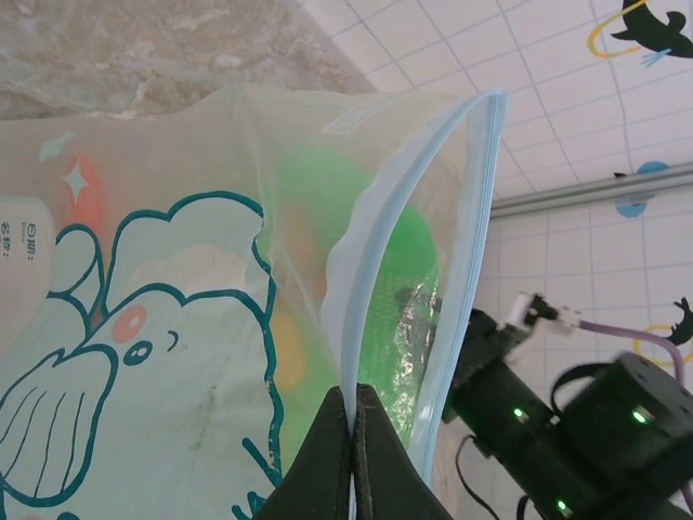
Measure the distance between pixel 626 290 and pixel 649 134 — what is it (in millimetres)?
261

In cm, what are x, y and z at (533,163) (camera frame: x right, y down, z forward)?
(34.7, -18.2, 77.9)

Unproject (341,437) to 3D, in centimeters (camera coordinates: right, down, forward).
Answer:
(-0.1, 2.9, 7.0)

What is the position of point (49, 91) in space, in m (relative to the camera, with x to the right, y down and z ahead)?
(-0.210, -0.121, 0.298)

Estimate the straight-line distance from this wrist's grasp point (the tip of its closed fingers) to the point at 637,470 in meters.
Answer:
0.243

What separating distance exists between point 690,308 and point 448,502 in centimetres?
49.5

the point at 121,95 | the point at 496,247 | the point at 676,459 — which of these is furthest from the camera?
the point at 496,247

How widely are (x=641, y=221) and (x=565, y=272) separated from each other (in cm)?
15.4

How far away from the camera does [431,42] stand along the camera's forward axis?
1.871 ft

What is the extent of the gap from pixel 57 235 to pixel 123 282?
5.8 cm

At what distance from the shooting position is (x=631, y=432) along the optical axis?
0.247 metres

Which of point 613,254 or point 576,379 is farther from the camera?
point 613,254

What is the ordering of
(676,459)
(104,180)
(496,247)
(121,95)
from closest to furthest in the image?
1. (676,459)
2. (104,180)
3. (121,95)
4. (496,247)

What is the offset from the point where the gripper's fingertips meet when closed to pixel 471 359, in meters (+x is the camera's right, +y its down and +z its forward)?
(0.094, 0.040, 0.225)

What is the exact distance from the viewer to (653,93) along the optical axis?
0.593 m

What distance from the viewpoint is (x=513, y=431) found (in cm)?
29.6

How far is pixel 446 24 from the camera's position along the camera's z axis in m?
0.541

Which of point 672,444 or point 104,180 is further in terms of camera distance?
point 104,180

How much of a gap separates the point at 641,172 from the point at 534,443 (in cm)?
68.2

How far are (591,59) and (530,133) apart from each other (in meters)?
0.162

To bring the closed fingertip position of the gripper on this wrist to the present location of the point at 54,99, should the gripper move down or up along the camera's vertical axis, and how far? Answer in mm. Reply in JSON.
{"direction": "up", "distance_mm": 149}

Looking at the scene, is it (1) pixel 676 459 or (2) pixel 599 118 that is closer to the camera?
(1) pixel 676 459

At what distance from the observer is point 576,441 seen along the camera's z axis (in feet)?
0.874

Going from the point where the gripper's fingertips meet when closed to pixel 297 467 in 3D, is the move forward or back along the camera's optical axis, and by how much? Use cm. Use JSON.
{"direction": "back", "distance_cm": 3.4}

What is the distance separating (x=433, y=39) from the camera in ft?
1.852

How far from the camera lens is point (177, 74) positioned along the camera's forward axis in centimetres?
37.7

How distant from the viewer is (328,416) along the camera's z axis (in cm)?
7.7
